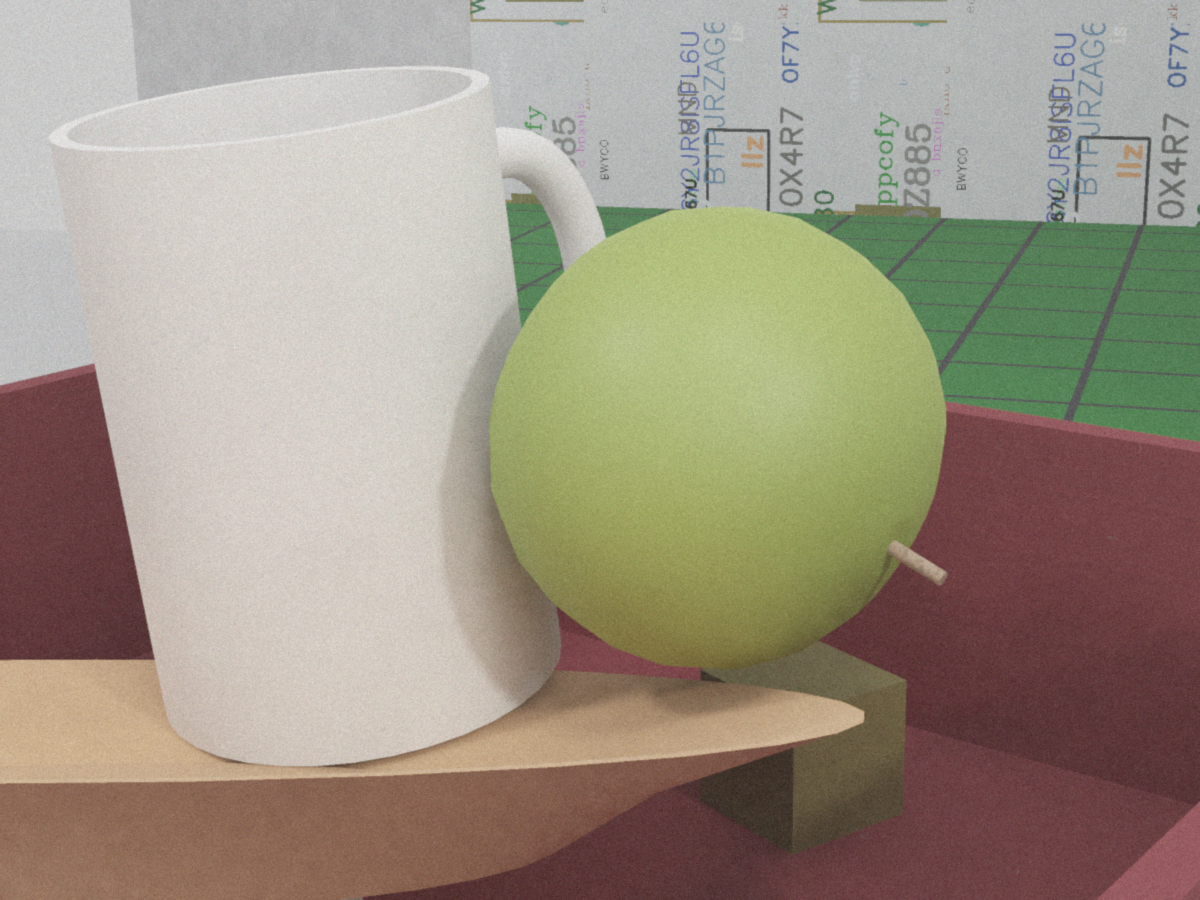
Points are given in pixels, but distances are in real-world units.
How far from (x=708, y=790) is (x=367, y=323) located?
126 millimetres

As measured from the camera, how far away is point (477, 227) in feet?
1.075

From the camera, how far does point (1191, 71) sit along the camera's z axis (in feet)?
3.378

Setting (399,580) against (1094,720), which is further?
(1094,720)

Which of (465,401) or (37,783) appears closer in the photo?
(37,783)

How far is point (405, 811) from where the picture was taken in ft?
0.675

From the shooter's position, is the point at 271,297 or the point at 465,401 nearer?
the point at 271,297

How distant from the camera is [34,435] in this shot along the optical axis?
43.0 cm

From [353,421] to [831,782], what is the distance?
4.64 inches

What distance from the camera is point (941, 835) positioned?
368 millimetres

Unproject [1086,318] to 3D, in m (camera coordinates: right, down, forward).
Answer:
(0.211, -0.057, 0.828)

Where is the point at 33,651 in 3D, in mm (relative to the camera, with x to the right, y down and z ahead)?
(-130, 46, 439)

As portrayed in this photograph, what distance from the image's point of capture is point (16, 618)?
0.434 meters

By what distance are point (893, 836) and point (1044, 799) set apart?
35 mm

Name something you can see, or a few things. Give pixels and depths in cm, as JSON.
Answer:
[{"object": "block", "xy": [823, 770], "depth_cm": 36.1}]

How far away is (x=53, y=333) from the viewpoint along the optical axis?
4194mm

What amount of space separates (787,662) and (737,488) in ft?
0.318

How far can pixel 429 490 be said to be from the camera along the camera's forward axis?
0.328m
